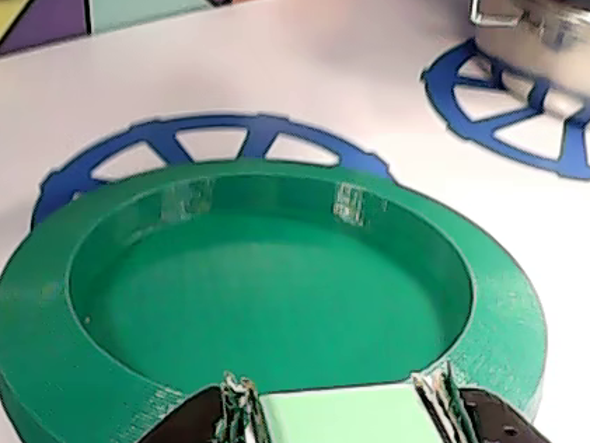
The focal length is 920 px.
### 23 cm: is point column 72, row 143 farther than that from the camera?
Yes

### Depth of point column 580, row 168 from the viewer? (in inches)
Approximately 11 in.

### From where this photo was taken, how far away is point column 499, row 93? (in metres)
Point column 499, row 93 sits about 0.33 m away.

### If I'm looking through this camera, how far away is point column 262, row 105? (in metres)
Close to 0.32 m.

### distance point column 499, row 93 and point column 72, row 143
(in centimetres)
They're about 15 cm apart.

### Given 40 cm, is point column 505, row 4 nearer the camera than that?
Yes

